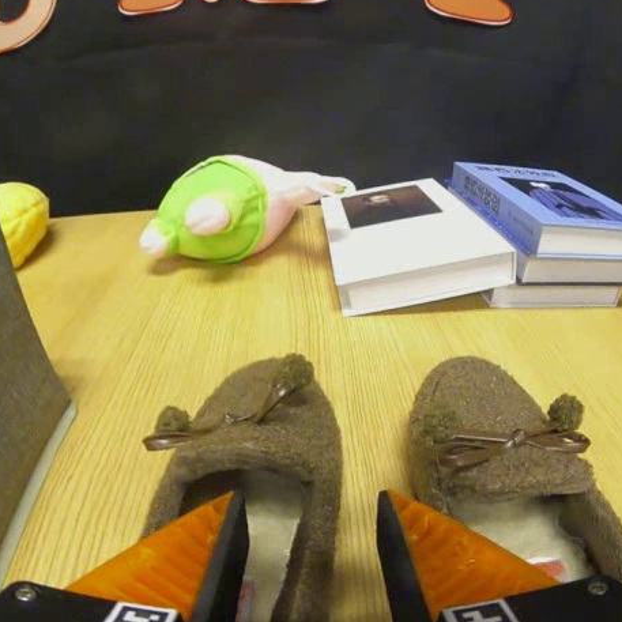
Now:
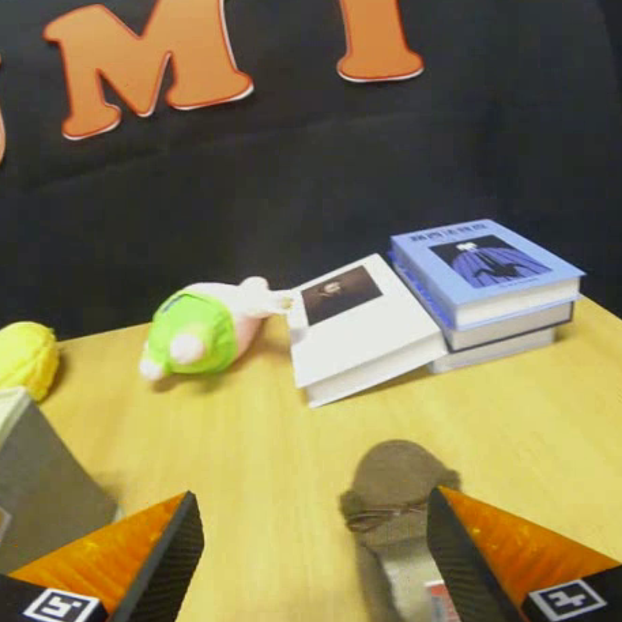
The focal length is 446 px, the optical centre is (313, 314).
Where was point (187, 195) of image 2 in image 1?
[234, 88]
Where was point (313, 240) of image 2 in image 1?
[359, 158]
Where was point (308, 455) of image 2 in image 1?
[334, 370]
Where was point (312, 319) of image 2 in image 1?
[354, 223]
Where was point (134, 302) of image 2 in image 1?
[143, 194]
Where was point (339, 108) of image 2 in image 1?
[417, 35]
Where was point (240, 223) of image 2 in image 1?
[282, 127]
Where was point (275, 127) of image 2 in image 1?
[345, 38]
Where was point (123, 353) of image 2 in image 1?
[122, 232]
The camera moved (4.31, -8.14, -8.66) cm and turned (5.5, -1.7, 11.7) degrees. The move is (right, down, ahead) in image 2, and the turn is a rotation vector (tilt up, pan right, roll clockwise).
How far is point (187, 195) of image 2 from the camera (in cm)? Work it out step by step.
Match in image 1: (234, 88)
Lens distortion: too large to triangulate
Depth ≈ 77.1 cm
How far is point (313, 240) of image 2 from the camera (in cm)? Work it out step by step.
Match in image 1: (359, 158)
Lens distortion: too large to triangulate
Depth ≈ 83.2 cm
